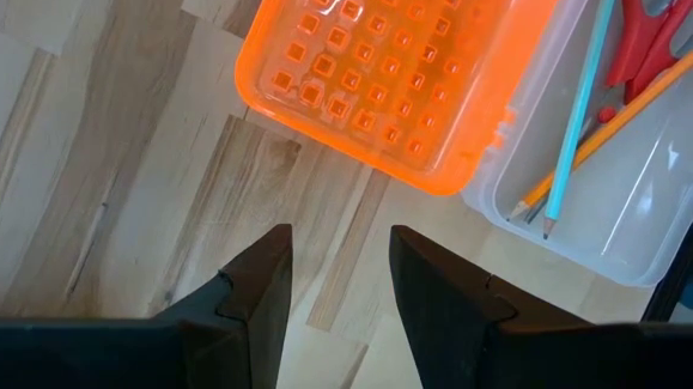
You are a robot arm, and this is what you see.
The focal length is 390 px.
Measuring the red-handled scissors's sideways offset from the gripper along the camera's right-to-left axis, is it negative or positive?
negative
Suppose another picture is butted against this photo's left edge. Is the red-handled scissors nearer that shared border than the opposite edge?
no
